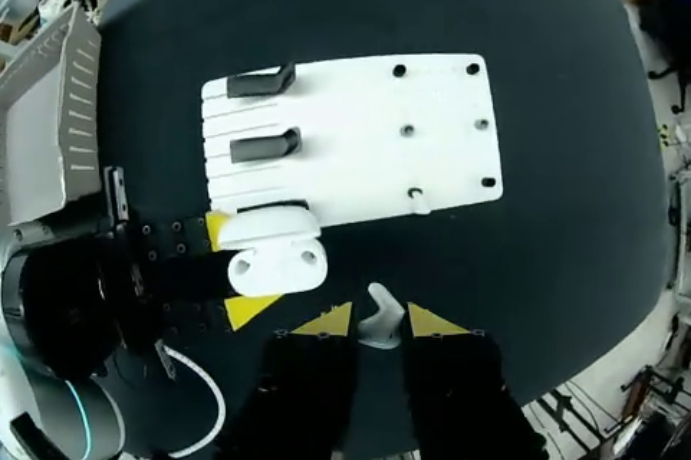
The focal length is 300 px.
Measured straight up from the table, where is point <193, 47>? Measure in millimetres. Roughly 0 mm
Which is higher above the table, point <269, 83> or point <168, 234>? Point <168, 234>
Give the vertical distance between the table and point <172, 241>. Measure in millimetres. Roughly 149 mm
